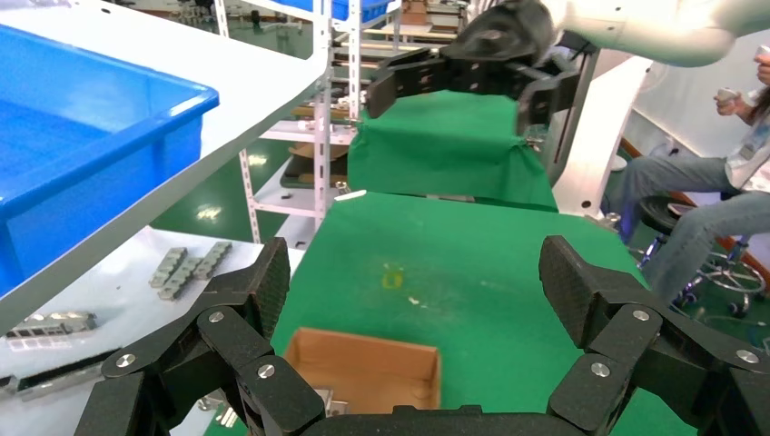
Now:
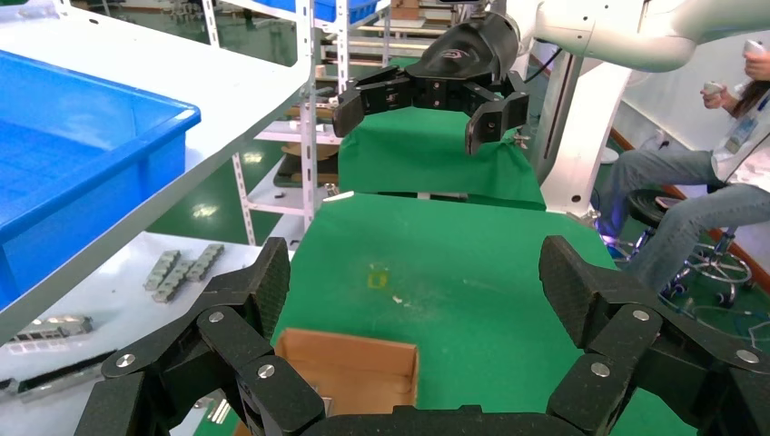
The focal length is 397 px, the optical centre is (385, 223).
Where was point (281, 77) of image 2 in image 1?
[296, 69]
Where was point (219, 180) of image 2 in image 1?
[223, 180]
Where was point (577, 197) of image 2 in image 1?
[587, 203]
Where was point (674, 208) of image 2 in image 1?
[687, 215]
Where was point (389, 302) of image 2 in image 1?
[405, 303]
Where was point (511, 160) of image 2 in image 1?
[524, 162]
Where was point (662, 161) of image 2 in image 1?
[674, 167]
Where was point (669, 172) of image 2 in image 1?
[681, 178]
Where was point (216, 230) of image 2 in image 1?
[222, 229]
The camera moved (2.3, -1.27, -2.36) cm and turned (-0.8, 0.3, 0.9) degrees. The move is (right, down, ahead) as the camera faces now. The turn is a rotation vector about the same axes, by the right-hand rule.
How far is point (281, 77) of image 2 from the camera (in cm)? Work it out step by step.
Match in image 1: (296, 69)
Lens distortion: small
Without the rotation = (296, 69) rotated by (0.8, -0.3, -0.9) degrees = (291, 64)
Shift in y = 64 - 77 = -13 px
Pixels from centre = 64 - 223 = -159 px
Depth = (focal length * move down - pixels from centre * move ahead) / shift = (397 * (-1.27) - (-159) * (-2.36)) / (-13) = (-504.19 - 375.24) / (-13) = -879.43 / (-13) = 67.6 cm
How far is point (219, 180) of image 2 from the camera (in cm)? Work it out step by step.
Match in image 1: (223, 180)
Lens distortion: small
Without the rotation = (223, 180) rotated by (0.8, -0.3, -0.9) degrees = (220, 177)
Shift in y = 177 - 180 = -3 px, too small to triangulate
Estimated depth ≈ 262.8 cm
